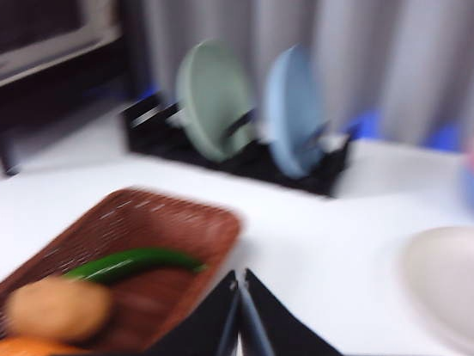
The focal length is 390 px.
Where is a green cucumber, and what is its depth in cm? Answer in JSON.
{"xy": [135, 261], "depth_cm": 44.7}
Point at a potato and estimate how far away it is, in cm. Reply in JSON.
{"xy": [58, 306], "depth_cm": 35.3}
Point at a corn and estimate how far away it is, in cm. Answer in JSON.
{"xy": [15, 354], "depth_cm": 32.5}
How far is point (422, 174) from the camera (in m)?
0.684
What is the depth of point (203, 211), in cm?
49.3
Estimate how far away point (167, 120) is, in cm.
78.3
